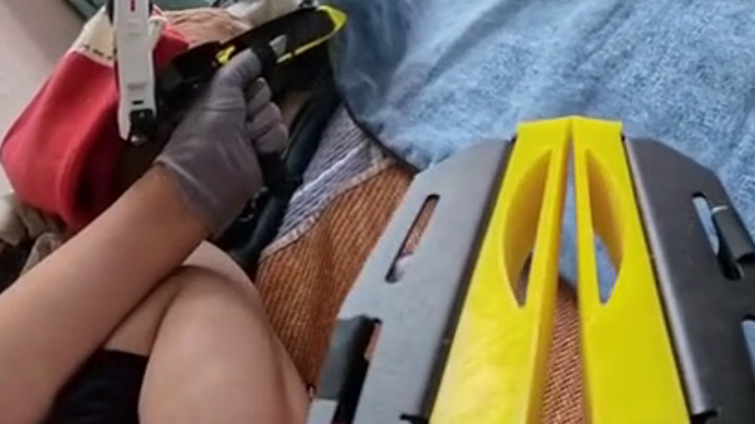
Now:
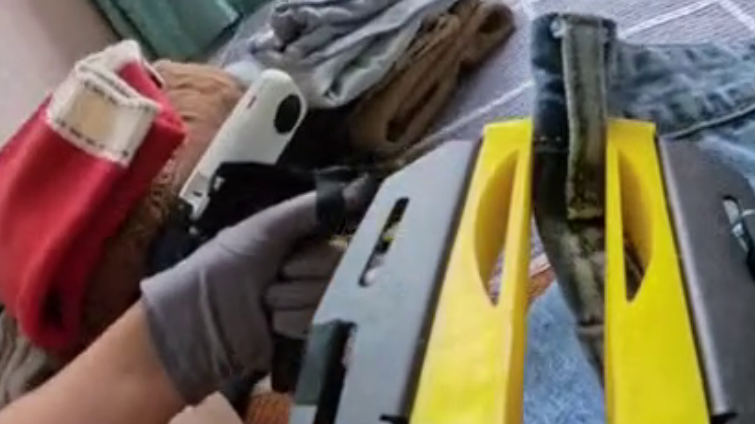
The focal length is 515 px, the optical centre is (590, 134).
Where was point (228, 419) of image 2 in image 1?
[236, 271]
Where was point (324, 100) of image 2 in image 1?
[300, 9]
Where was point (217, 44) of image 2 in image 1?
hidden
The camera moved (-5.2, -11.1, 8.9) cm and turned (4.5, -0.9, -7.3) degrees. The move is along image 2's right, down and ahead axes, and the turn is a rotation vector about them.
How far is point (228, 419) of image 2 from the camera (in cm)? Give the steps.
Same point in image 1: (236, 271)
Lens distortion: too large to triangulate
Estimated depth ≈ 31.9 cm
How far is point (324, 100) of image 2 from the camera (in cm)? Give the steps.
Same point in image 1: (300, 9)
Lens distortion: too large to triangulate
Estimated depth ≈ 47.9 cm
